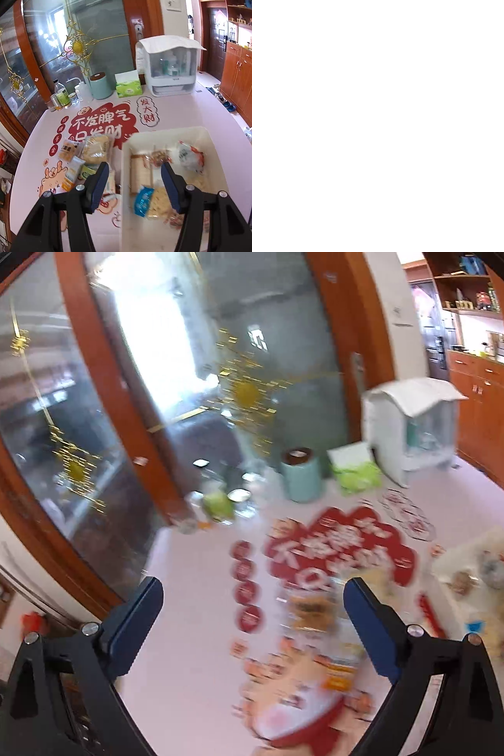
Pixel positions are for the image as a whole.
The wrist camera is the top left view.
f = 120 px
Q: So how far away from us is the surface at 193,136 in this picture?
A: Approx. 31.3 cm.
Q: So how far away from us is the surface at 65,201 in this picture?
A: Approx. 6.4 cm.
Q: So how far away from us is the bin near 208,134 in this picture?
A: Approx. 27.2 cm.
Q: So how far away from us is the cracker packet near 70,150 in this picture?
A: Approx. 38.2 cm.
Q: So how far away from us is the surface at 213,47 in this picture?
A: Approx. 179.1 cm.
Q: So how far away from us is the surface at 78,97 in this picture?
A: Approx. 67.7 cm.
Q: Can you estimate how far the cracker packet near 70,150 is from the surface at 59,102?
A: Approx. 44.2 cm.
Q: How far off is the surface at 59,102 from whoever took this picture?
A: Approx. 67.2 cm.
